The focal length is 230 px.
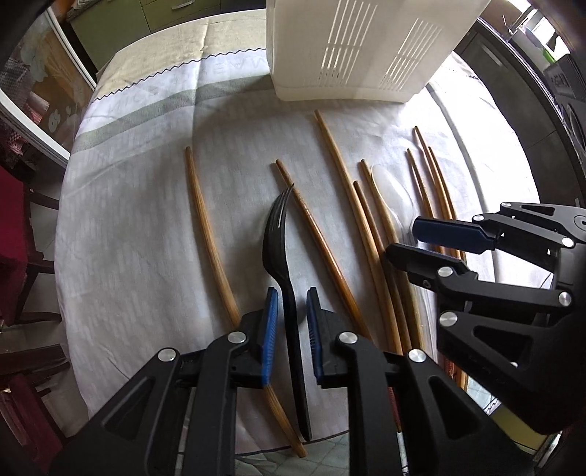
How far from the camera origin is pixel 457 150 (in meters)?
0.164

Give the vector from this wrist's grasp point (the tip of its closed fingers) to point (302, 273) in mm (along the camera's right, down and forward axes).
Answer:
(7, -15, 2)

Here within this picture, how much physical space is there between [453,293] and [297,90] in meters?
0.164

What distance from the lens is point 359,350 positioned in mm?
69

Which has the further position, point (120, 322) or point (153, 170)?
point (153, 170)

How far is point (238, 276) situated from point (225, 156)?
0.265ft

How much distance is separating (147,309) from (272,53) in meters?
0.190

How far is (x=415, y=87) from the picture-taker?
0.465ft

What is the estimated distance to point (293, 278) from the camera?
132mm

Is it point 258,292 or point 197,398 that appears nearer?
point 197,398

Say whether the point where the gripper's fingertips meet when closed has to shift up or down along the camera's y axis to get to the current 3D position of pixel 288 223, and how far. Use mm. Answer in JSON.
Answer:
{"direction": "up", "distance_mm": 45}

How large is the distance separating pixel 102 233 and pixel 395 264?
20.6 cm

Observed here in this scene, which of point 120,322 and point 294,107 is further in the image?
point 294,107

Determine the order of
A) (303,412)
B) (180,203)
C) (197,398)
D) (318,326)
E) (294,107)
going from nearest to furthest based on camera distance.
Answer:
(197,398)
(318,326)
(303,412)
(180,203)
(294,107)

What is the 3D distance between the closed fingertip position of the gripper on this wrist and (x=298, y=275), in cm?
1.5

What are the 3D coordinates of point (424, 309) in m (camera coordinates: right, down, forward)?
(0.094, 0.049, 0.134)

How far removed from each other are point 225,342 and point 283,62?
15.9 centimetres

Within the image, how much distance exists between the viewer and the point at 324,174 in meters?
0.145

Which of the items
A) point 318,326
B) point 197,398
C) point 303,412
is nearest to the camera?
point 197,398

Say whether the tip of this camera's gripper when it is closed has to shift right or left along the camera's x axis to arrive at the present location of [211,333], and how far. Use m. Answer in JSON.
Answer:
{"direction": "left", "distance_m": 0.047}

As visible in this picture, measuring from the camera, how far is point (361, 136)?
15.4 cm

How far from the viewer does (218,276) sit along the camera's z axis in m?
0.126

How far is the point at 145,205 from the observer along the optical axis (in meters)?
0.131

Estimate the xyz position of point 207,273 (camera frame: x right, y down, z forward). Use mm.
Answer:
(-50, 20, 128)

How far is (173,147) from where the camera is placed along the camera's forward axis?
5.53 inches

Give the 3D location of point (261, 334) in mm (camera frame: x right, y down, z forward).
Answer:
(-12, 37, 84)

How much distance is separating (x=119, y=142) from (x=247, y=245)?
14.9cm
